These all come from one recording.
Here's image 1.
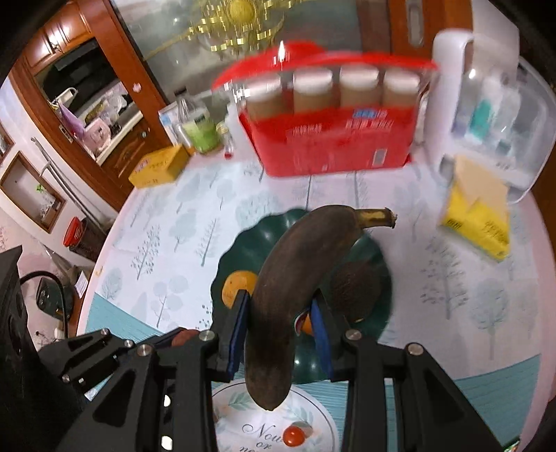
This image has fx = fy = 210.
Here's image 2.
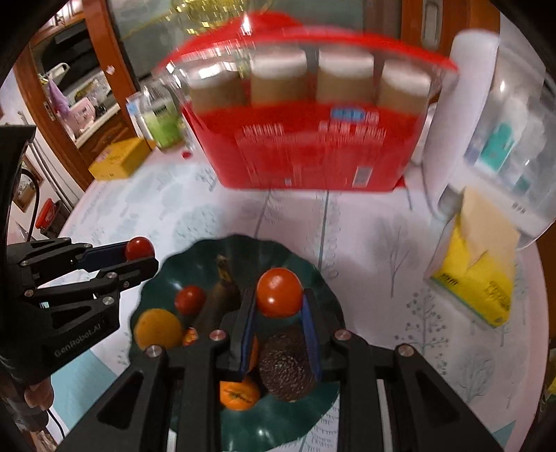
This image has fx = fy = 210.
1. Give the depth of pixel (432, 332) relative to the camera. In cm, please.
Close to 18.1 cm.
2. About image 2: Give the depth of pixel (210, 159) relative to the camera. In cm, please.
Maybe 26.8 cm.
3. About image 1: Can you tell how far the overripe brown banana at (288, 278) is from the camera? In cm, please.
Around 11.2 cm.
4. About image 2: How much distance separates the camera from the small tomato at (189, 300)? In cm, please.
Estimated at 20.3 cm.
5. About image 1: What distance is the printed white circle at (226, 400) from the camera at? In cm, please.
Roughly 22.7 cm from the viewpoint.
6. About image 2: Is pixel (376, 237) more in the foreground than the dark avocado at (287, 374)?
no
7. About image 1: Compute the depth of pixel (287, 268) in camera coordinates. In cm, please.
Its depth is about 11.2 cm.
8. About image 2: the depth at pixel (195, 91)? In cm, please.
Close to 16.5 cm.
